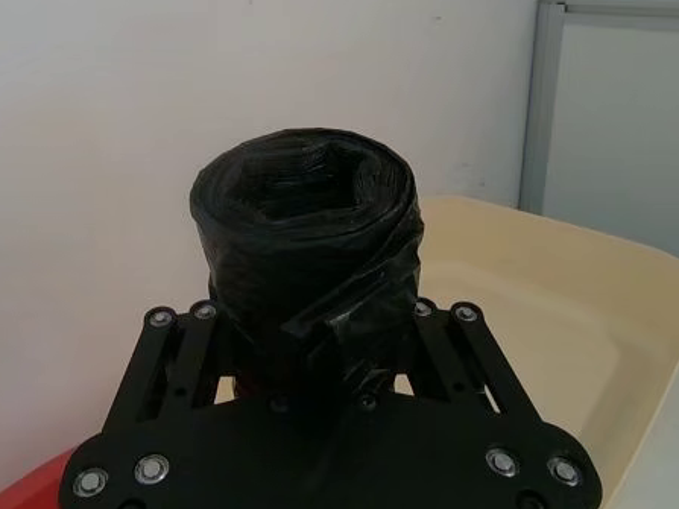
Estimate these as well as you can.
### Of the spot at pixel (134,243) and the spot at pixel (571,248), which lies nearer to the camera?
the spot at pixel (134,243)

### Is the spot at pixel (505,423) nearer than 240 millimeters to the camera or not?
yep

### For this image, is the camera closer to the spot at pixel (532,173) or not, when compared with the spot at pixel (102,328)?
nope

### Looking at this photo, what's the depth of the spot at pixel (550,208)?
885 millimeters

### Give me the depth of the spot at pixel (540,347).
535 millimeters

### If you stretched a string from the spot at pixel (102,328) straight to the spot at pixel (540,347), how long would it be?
360 millimeters

